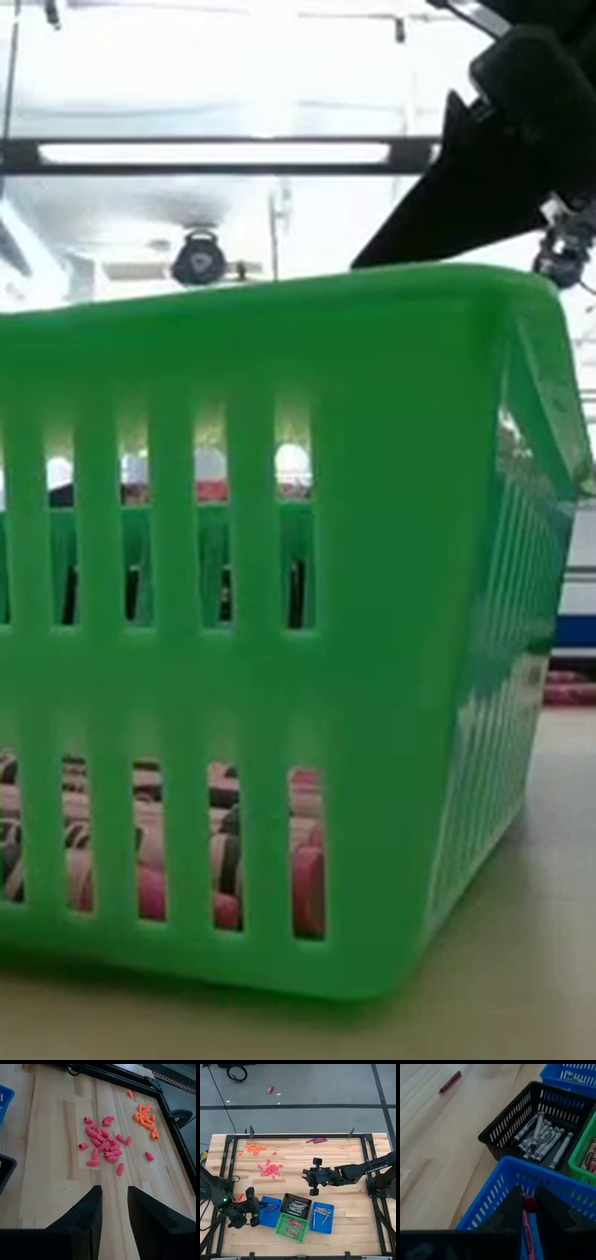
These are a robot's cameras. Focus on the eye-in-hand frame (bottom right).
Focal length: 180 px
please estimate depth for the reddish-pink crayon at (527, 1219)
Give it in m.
0.200 m.

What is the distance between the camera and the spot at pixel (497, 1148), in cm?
21.3 cm.

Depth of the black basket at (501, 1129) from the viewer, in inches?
10.0 in.

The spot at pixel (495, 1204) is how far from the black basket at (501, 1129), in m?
0.109 m.

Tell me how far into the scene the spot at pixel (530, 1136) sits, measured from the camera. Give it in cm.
27.5 cm.

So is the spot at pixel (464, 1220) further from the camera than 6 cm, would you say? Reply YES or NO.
YES.

